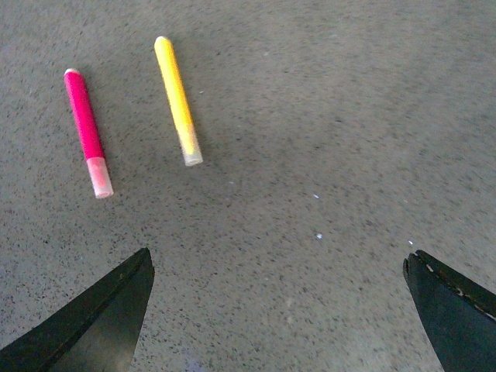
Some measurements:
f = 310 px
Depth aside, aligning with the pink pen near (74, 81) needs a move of 175 millimeters left and 13 millimeters up.
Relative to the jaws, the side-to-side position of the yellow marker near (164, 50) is 89 millimeters left.
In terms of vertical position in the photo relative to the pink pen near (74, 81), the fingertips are further down.
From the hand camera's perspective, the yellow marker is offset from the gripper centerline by 38 millimeters up.
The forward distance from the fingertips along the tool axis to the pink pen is 228 millimeters.
